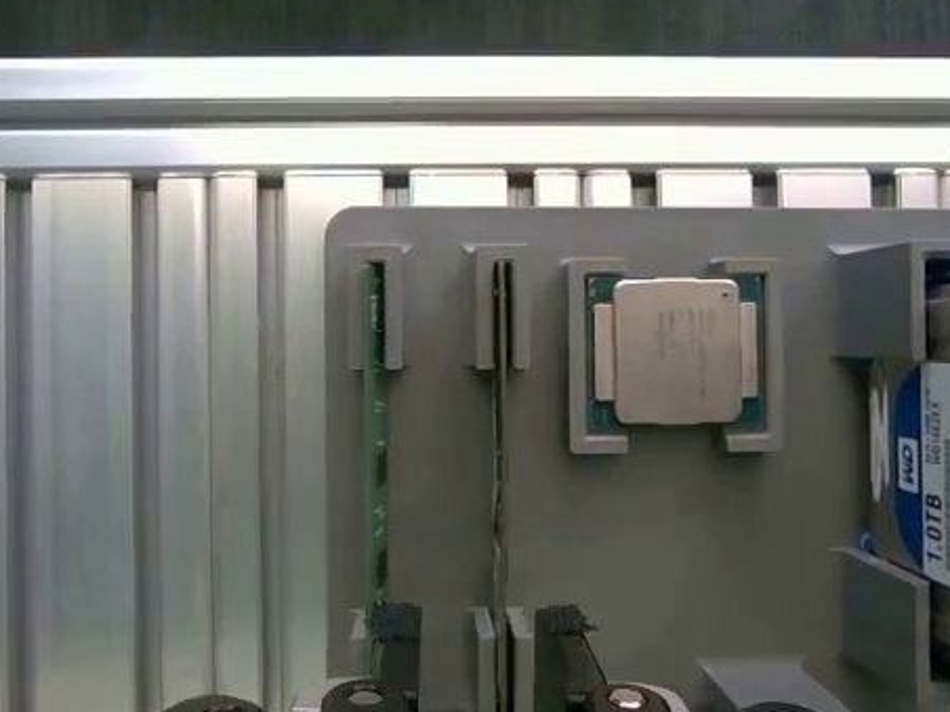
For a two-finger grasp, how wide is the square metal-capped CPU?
Around 3.8 centimeters across.
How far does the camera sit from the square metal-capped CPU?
The depth is 24.4 centimeters.
